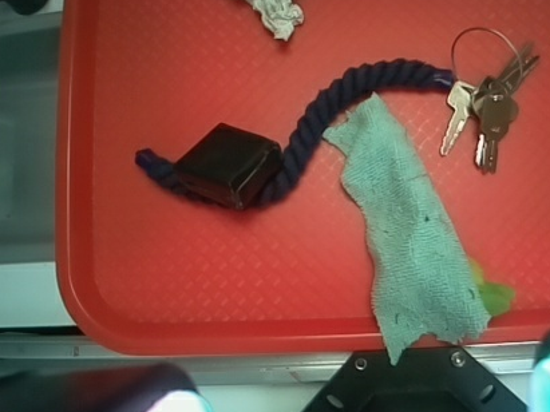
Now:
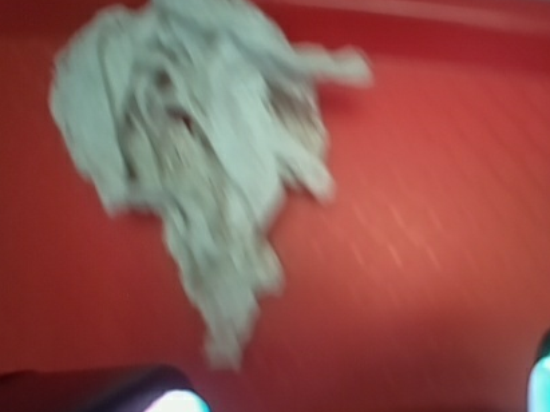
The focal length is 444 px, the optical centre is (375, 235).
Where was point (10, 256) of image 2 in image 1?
[186, 22]
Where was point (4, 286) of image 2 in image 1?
[185, 34]
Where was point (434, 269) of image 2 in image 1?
[370, 9]
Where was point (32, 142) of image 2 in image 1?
out of view
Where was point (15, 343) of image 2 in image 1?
[191, 56]
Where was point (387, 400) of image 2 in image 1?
[355, 64]
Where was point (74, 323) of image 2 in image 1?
[218, 44]
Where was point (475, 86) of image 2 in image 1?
out of view
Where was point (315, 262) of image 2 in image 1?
[318, 11]
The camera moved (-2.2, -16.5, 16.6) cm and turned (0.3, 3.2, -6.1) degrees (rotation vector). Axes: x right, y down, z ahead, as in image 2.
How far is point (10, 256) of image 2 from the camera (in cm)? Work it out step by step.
Match in image 1: (186, 22)
Lens distortion: too large to triangulate
Depth by eye ≈ 12.3 cm
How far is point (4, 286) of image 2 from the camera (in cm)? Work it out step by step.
Match in image 1: (185, 34)
Lens distortion: too large to triangulate
Depth by eye ≈ 12.2 cm
